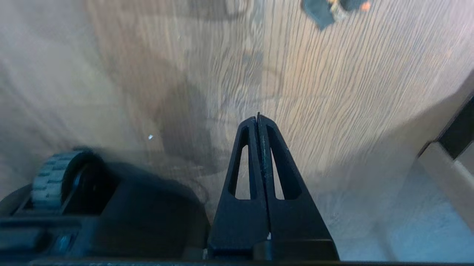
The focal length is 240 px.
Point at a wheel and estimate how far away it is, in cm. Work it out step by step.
Pixel: (56, 180)
Edges: (45, 162), (73, 189)
Apparent size = √((73 − 45)² + (189 − 162)²) = 39 px
True size ≈ 7.0 cm
Depth = focal length × true size / apparent size = 240 × 7.0 / 39 = 43.1 cm
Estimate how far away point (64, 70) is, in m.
0.374
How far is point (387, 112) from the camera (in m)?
0.443
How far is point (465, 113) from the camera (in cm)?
43.4
